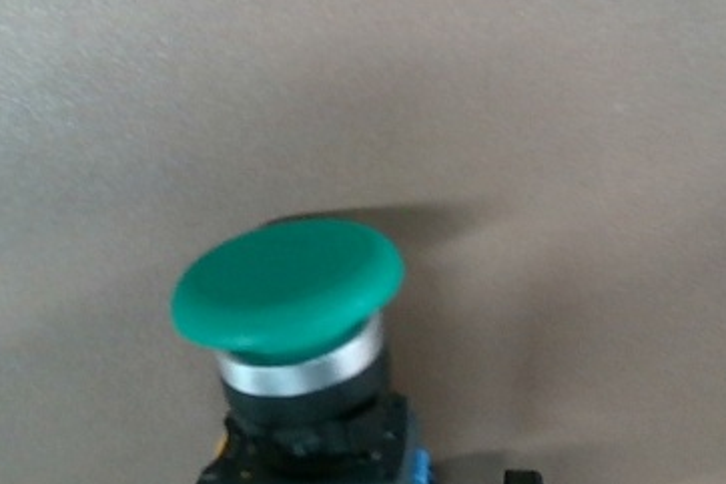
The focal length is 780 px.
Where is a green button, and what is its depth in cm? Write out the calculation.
Position in the image: (287, 290)
Opposite edges: (181, 334), (395, 249)
Size in the image = √((395 − 181)² + (334 − 249)²) = 230 px
Real size ≈ 3.7 cm
Depth = focal length × real size / size in the image = 780 × 3.7 / 230 = 12.5 cm
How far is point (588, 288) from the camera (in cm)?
14.9
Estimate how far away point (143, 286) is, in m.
0.151
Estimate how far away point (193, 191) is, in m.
0.145
